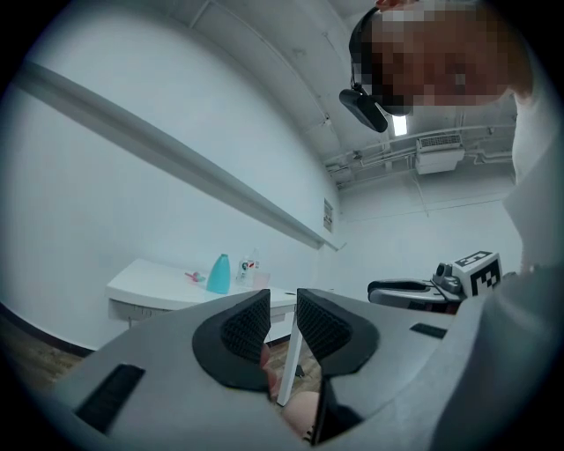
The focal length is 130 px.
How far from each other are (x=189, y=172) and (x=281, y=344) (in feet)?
6.467

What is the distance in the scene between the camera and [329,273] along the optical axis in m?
2.291

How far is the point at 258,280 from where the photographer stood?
562 millimetres

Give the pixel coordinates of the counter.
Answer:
(150, 280)

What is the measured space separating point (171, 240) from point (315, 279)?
2.005 m

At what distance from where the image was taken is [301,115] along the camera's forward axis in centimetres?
178.9

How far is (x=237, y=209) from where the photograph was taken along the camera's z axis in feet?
3.743

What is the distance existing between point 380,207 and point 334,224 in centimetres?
111.5

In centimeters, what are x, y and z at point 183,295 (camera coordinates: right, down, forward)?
(-26.0, 18.6, 28.0)

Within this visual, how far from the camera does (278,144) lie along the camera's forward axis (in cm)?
144.2

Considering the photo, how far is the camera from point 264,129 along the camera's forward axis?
1290 mm

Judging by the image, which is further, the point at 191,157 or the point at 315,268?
the point at 315,268

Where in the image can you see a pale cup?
(261, 280)

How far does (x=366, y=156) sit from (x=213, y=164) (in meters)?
2.877

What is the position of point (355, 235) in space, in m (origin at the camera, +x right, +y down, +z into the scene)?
(1.541, 0.221, 2.593)

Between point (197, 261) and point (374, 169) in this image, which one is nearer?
point (197, 261)

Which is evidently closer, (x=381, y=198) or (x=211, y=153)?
(x=211, y=153)

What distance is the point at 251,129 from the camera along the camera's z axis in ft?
3.745

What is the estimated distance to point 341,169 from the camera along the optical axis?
8.670 feet
